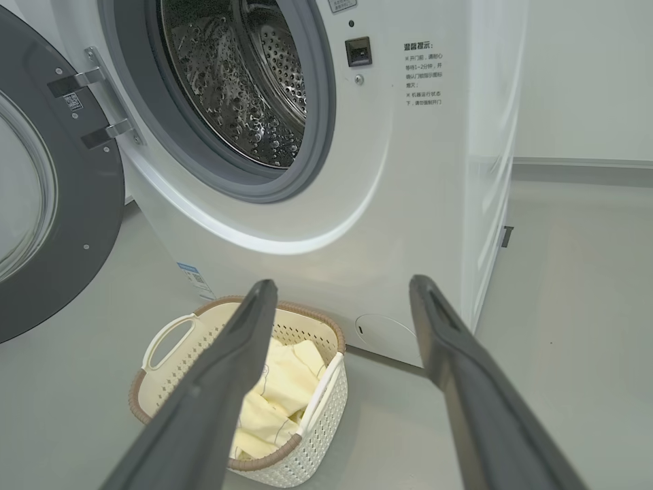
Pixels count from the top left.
pixel 80,465 to the white wall seen at 644,82 straight line	49.9 inches
pixel 122,53 camera range	16.9 inches
camera range to the white wall seen at 644,82	25.1 inches
